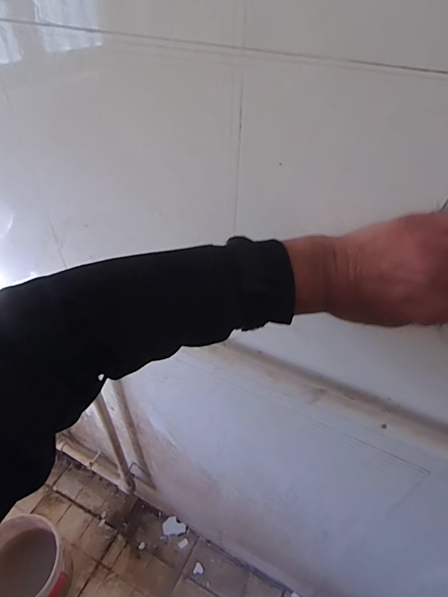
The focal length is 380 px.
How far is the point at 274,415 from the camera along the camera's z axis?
0.607 m

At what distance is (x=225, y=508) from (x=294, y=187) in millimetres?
916

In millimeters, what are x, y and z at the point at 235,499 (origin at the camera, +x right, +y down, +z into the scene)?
(28, 497, 942)

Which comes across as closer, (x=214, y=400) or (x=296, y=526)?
(x=214, y=400)

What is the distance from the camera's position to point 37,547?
3.622 feet

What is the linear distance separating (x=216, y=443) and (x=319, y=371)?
352 millimetres

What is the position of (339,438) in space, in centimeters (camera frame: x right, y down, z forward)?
(17.2, 20.8, 56.9)

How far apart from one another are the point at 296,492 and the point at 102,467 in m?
0.735

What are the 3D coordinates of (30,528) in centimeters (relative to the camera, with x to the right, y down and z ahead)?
(-60.5, 71.8, 117.7)

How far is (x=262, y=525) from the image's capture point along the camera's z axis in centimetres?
91.9

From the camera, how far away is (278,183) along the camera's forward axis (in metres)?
0.355

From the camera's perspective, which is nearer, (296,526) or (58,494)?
(296,526)

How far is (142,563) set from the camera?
48.81 inches

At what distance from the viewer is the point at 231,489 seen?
89.9cm

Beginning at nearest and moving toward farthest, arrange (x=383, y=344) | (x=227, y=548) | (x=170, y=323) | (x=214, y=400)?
(x=170, y=323), (x=383, y=344), (x=214, y=400), (x=227, y=548)

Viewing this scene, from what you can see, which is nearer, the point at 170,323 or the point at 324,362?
the point at 170,323

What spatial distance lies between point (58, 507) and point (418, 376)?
54.95 inches

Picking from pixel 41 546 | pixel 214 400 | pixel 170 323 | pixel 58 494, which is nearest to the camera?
pixel 170 323

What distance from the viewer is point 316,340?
0.533 metres

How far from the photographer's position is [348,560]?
81.8 centimetres

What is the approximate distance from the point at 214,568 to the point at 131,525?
32.2 centimetres

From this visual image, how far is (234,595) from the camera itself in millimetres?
1180
